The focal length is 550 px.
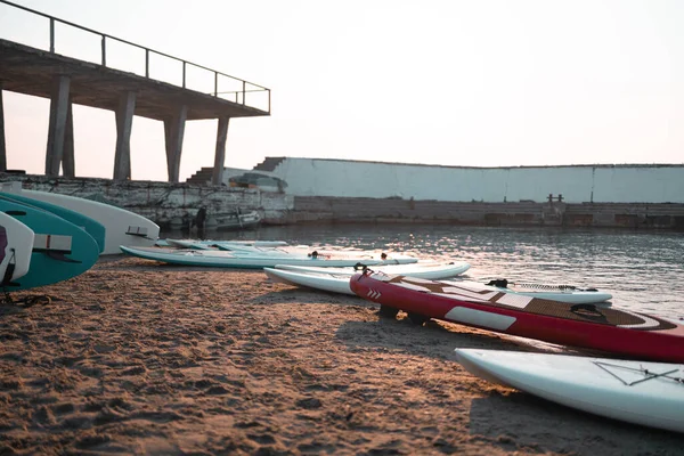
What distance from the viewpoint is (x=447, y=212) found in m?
39.5

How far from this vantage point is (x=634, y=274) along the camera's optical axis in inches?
494

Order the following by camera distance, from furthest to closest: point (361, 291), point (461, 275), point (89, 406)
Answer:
point (461, 275) → point (361, 291) → point (89, 406)

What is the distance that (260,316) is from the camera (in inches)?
242

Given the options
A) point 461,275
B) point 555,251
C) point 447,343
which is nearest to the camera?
point 447,343

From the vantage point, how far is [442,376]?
4.23 m

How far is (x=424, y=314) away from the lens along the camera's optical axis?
5.98m

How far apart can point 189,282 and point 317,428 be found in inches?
236

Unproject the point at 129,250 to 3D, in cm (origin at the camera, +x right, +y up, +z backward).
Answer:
(-434, -45, -1120)

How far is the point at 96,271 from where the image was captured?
376 inches

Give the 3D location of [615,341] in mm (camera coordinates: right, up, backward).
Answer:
(2366, -983, -4754)

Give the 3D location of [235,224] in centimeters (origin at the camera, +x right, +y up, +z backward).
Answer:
(-502, 19, -2583)

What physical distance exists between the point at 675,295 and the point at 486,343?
5.80 metres

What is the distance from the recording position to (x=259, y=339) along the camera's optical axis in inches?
201

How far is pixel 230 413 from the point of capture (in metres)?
3.30

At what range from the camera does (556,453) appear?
299 cm

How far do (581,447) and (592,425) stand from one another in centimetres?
36

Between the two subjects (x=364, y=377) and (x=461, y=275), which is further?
(x=461, y=275)

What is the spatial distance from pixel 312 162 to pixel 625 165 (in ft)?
77.3

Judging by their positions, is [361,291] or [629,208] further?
[629,208]

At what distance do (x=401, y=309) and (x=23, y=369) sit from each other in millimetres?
3760

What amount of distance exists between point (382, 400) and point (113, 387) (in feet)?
5.86
